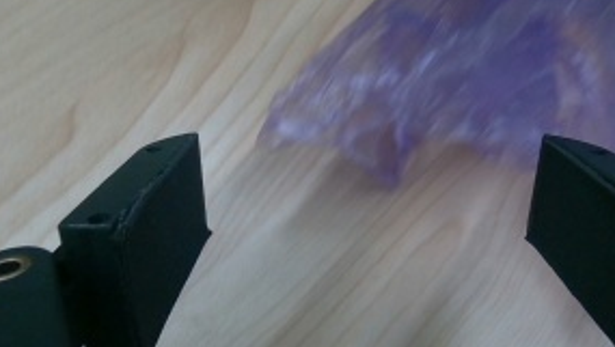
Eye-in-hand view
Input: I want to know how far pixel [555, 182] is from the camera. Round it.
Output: Roughly 9 centimeters.
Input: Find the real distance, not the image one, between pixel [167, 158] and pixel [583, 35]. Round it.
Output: Somewhere around 18 centimeters.
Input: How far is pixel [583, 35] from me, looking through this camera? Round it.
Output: Pixel [583, 35] sits about 18 centimeters away.
